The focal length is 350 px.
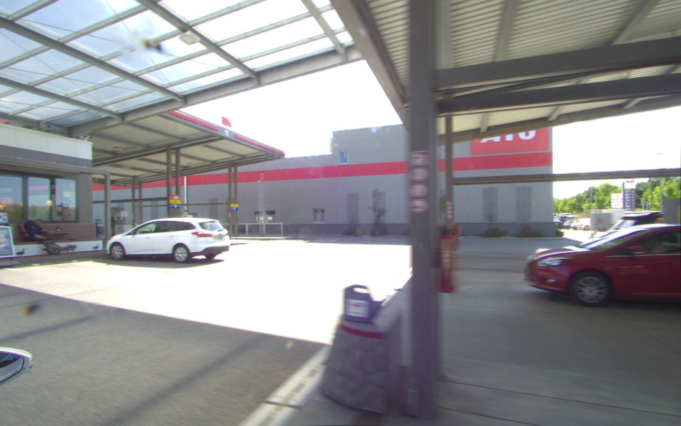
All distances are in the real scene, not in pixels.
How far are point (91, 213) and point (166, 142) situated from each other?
8.40m

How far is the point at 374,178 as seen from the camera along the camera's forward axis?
30.4 metres

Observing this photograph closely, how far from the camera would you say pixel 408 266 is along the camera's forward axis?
11.8 metres

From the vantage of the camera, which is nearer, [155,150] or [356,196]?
[155,150]

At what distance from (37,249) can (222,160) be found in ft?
54.5

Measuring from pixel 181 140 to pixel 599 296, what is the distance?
2119 centimetres

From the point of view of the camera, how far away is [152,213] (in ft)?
126

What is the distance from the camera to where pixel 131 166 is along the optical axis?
88.2 ft

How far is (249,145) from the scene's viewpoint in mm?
22579

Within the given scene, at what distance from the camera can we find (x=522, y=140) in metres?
26.6

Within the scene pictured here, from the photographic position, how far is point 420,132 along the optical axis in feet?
8.63

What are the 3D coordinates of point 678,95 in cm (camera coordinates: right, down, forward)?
(270, -95, 278)

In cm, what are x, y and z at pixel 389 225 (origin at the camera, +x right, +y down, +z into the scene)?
(412, 51, 2975)

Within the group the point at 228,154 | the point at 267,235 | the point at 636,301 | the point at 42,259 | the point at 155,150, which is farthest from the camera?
the point at 267,235

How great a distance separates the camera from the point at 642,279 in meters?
5.94

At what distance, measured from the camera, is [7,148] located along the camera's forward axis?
11.9 m

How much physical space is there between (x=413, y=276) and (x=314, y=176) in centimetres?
2370

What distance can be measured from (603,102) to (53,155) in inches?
652

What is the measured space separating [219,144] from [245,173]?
1141 cm

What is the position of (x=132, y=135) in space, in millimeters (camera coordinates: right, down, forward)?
(-11901, -4594, 19903)

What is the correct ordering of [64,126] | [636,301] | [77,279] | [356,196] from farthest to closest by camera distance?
[356,196], [64,126], [77,279], [636,301]

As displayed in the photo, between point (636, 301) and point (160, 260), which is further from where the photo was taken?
point (160, 260)

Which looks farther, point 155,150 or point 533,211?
point 533,211
